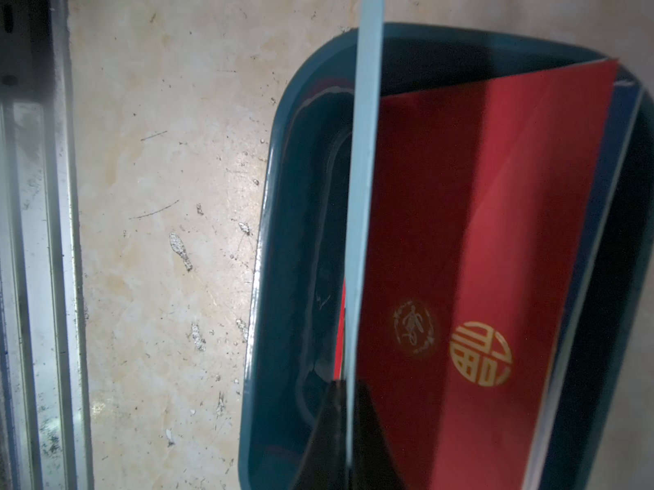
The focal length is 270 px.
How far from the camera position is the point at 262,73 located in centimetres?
18.0

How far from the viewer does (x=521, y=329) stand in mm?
103

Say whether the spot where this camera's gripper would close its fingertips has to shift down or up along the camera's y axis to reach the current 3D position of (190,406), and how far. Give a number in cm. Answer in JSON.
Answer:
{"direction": "down", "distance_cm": 6.8}

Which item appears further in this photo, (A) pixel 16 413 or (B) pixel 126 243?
(A) pixel 16 413

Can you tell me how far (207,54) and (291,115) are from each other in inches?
4.35

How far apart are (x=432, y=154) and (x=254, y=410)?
0.15 m

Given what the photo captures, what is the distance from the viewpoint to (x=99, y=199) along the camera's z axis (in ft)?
0.67

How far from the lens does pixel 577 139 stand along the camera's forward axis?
89 millimetres

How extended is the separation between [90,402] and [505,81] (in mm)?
336

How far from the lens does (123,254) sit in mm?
209

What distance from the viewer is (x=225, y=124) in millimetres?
187

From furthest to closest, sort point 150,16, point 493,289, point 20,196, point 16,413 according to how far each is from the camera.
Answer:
point 16,413
point 20,196
point 150,16
point 493,289

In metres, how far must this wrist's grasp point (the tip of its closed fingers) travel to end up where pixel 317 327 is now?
0.10

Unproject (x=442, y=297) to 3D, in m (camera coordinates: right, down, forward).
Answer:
(0.051, 0.021, 0.119)

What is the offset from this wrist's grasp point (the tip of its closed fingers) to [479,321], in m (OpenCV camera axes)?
(0.058, -0.019, 0.015)

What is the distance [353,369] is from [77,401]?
0.892ft

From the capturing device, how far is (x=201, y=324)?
0.21 m

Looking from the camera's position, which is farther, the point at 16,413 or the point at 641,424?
the point at 16,413

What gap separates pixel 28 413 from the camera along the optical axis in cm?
23.7

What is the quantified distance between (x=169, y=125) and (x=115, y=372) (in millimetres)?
182

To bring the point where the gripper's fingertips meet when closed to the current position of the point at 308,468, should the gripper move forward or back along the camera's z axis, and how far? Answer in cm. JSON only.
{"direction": "back", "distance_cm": 3.2}

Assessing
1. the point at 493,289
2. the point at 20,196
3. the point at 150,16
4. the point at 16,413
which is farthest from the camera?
the point at 16,413

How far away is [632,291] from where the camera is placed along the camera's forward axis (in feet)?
0.38

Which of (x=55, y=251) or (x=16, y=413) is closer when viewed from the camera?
(x=55, y=251)

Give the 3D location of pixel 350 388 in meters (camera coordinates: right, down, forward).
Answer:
(0.007, 0.036, 0.074)

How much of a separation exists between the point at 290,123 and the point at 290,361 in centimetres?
13.8

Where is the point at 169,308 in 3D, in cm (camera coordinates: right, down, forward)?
(-11.7, 4.4, 21.0)
